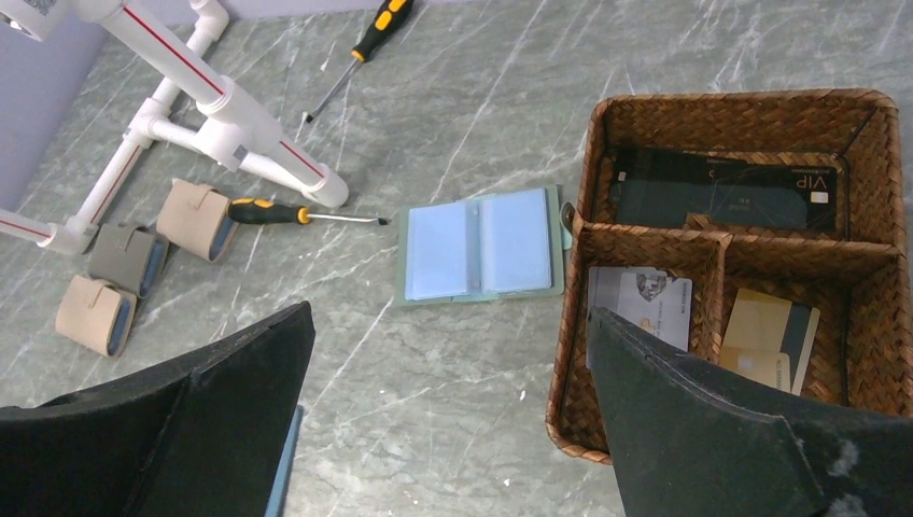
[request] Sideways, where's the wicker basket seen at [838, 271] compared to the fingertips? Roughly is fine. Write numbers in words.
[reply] Right two hundred fifty-eight millimetres.
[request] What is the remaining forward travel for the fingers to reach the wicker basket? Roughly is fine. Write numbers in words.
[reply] One hundred thirteen millimetres.
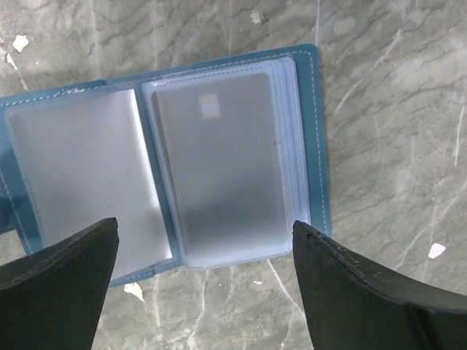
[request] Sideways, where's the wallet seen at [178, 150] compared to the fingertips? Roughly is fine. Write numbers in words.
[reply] Left twelve millimetres.
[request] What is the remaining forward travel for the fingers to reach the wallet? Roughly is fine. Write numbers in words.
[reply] Thirty-two millimetres.
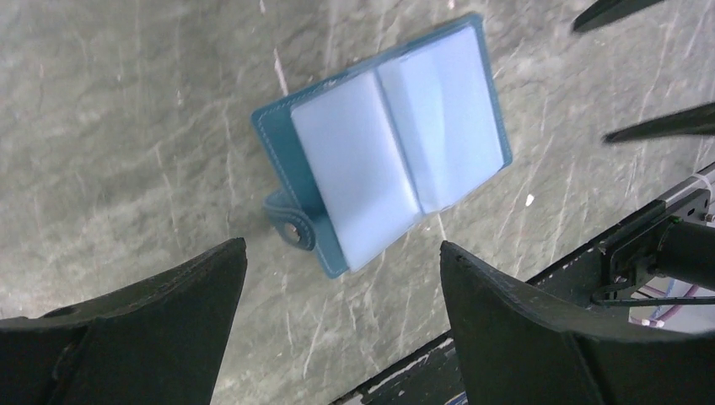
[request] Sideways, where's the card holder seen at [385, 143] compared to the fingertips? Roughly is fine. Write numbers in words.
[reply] Right twenty-one millimetres.
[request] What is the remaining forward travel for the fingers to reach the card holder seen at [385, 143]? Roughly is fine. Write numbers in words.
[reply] Seventy-three millimetres.
